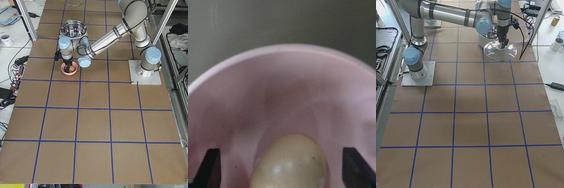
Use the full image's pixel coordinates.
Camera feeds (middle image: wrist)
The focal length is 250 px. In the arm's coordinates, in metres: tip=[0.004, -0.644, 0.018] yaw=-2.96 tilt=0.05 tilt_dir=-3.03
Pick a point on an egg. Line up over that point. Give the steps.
Egg: pixel (289, 170)
Going straight down, the gripper lands at: (280, 158)
Gap right in the picture ≈ 0.003 m
Gap up in the picture ≈ 0.001 m
Picture right, in the arm's axes = (cos(yaw), sin(yaw)) = (cos(-2.96), sin(-2.96)) = (-0.984, -0.181)
Picture up, in the arm's axes = (-sin(yaw), cos(yaw)) = (0.181, -0.984)
Move = gap right * picture right + gap up * picture up = 0.003 * (-0.984, -0.181) + 0.001 * (0.181, -0.984) = (-0.003, -0.002) m
New position = tip + move = (0.004, -0.644) + (-0.003, -0.002) = (0.001, -0.646) m
Length of the move = sqrt((-0.003)^2 + (-0.002)^2) = 0.004 m
Lined up to begin with (within 0.02 m)? 0.004 < 0.02, so yes
